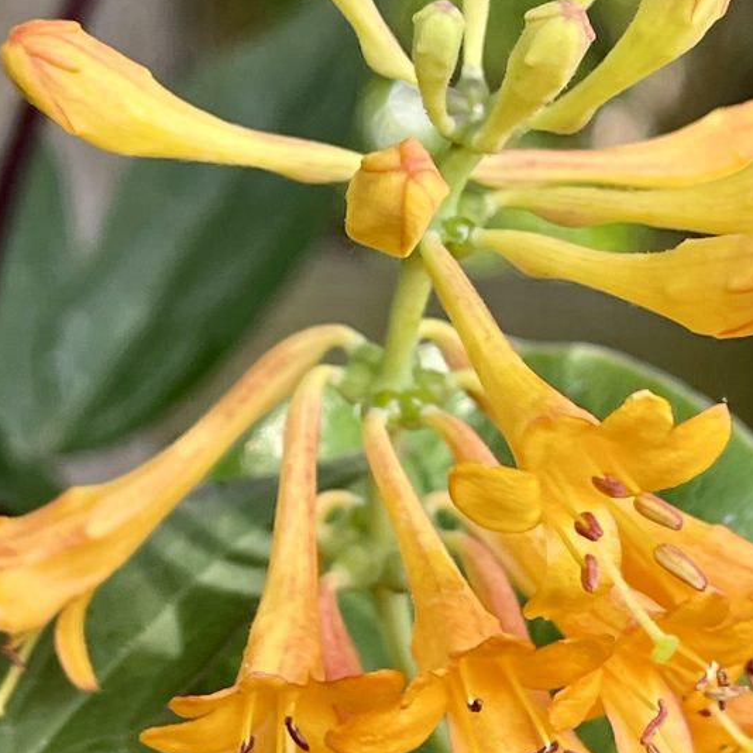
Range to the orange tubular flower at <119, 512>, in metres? Around 0.139 metres
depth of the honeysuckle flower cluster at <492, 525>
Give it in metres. Around 0.122 metres
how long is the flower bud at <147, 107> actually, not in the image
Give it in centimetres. Around 2.5 centimetres
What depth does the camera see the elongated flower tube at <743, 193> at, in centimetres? Around 13.2 centimetres
